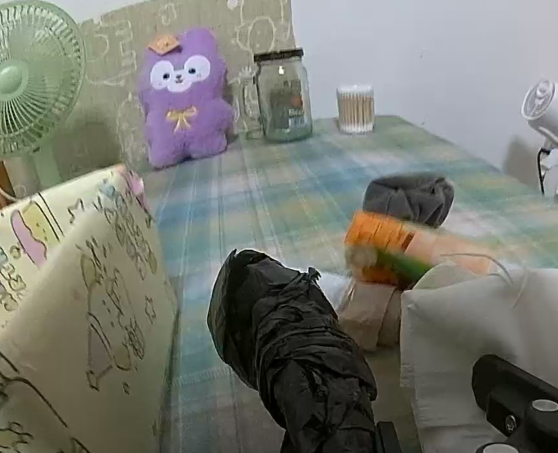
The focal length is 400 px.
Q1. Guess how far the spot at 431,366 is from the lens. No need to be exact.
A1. Roughly 12 centimeters.

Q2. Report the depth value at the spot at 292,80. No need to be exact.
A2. It's about 55 centimeters away.

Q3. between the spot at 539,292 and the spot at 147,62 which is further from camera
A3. The spot at 147,62, I'd say.

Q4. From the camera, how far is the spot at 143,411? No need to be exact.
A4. 14 centimeters.

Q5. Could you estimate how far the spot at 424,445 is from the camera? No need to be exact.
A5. The camera is 12 centimeters from the spot at 424,445.

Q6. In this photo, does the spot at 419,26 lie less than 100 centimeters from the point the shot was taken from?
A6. Yes

